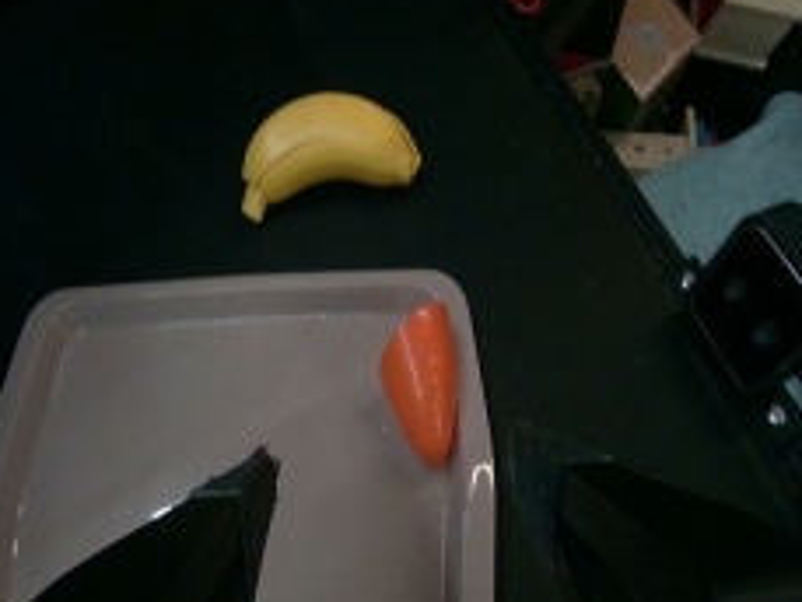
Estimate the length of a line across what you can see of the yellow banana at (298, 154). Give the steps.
True span ≈ 9.0 cm
Edge pixels: (242, 169), (404, 127)
Span in pixels = √((404 - 242)² + (169 - 127)²) = 167 px
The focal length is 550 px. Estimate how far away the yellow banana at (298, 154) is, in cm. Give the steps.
Depth = focal length · true span / span in pixels = 550 · 9.0 / 167 = 29.6 cm
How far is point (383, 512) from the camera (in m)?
0.244
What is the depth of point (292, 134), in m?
0.293
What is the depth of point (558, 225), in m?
0.296
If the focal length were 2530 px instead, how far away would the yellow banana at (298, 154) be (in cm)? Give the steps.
Depth = focal length · true span / span in pixels = 2530 · 9.0 / 167 = 136.3 cm
